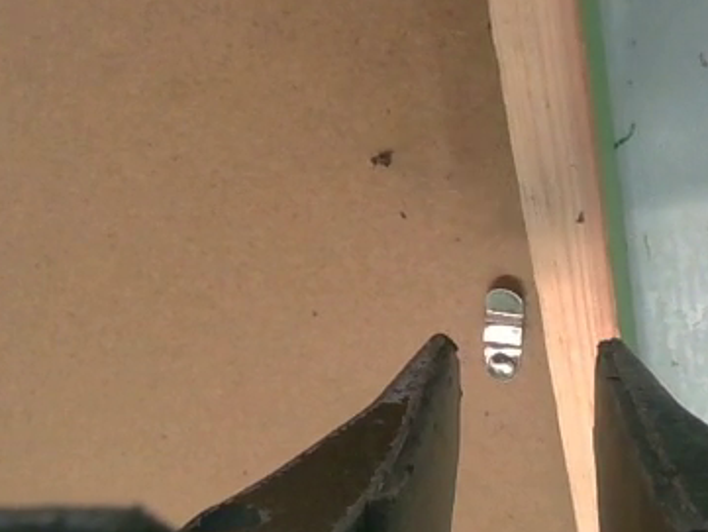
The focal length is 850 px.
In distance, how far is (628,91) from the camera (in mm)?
150

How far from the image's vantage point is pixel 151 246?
0.198 metres

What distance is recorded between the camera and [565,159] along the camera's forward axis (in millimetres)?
148

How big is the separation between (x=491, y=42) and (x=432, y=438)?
77mm

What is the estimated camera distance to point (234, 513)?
8.0 cm

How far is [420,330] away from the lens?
183mm

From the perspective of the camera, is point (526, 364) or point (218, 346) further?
point (218, 346)

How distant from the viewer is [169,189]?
0.189 meters

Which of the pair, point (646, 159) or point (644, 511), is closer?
point (644, 511)

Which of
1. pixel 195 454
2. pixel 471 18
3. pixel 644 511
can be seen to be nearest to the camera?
pixel 644 511

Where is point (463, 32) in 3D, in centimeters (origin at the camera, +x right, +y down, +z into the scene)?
(2.0, -4.2, 15.0)

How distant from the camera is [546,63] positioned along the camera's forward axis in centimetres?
14.2

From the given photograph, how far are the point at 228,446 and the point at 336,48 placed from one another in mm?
108

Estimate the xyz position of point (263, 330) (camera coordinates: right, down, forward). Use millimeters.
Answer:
(-19, 14, 198)

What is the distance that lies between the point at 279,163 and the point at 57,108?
0.160 feet

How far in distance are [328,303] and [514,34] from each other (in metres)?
0.074

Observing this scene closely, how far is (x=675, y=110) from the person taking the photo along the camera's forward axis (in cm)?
14.8

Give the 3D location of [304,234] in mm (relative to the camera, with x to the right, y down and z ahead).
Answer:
(-9, -7, 182)

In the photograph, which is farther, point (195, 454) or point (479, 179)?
point (195, 454)

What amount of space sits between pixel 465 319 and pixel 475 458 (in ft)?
0.124

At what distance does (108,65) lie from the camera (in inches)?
7.09

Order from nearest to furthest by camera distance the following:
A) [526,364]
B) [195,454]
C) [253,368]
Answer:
[526,364] < [253,368] < [195,454]

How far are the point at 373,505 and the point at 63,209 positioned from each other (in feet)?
0.470
